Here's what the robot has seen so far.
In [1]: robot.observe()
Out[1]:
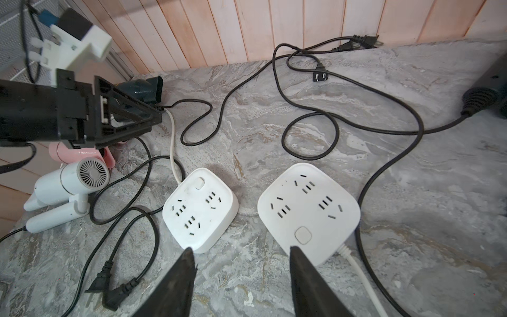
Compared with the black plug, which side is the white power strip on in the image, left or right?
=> right
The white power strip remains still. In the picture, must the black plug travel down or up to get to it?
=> up
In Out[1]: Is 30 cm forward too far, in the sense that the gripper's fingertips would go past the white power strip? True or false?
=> true
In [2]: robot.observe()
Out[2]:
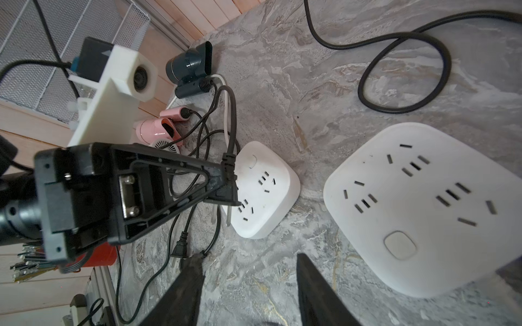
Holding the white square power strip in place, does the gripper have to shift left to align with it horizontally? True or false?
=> false
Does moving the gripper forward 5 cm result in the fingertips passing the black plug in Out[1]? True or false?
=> false
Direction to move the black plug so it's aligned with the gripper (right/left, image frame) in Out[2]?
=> right
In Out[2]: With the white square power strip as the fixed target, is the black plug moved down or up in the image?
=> up
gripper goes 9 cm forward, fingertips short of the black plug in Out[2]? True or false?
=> true
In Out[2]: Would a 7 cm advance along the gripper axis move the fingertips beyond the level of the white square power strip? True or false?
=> false
